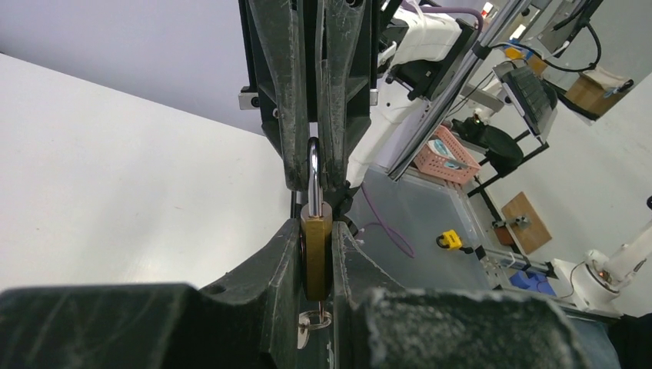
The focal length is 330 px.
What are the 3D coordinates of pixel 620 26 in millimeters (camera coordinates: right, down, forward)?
(2002, -1118, 2285)

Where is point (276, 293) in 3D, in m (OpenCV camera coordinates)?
(-0.012, 0.023, 0.072)

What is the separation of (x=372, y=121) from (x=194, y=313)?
1.747ft

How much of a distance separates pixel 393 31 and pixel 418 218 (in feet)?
2.103

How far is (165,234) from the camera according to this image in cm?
55.2

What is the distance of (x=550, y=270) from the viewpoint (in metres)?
0.945

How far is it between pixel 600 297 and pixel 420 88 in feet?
2.618

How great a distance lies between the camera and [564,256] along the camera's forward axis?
7.342 ft

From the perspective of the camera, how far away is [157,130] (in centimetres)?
71.3

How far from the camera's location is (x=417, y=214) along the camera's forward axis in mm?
906

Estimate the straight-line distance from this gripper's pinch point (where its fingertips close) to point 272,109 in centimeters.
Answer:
7.1

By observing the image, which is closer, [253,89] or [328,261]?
[328,261]

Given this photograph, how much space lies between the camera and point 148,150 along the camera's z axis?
666 mm

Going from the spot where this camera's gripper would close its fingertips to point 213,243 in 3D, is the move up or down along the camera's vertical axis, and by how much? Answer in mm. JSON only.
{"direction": "down", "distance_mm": 79}

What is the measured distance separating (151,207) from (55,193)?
13.8 centimetres

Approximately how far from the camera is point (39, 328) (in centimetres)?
3.1

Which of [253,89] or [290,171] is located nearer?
[290,171]

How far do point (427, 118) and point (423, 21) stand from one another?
519 mm

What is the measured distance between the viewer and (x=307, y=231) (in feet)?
0.395

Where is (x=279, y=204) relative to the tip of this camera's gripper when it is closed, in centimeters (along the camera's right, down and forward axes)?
(-10.4, 1.7, 56.3)

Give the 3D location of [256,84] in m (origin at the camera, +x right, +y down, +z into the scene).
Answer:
(-0.041, -0.057, 0.182)

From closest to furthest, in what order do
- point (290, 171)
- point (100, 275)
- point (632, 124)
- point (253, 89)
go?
1. point (290, 171)
2. point (253, 89)
3. point (100, 275)
4. point (632, 124)

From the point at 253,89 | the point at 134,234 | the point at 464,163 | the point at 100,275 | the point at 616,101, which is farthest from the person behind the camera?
the point at 616,101

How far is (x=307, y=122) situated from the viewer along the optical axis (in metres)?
0.129

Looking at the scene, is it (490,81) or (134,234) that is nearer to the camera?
(134,234)

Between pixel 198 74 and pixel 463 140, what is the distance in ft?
3.741

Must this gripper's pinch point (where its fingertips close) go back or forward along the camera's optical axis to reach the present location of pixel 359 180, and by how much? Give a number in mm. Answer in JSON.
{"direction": "forward", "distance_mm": 448}
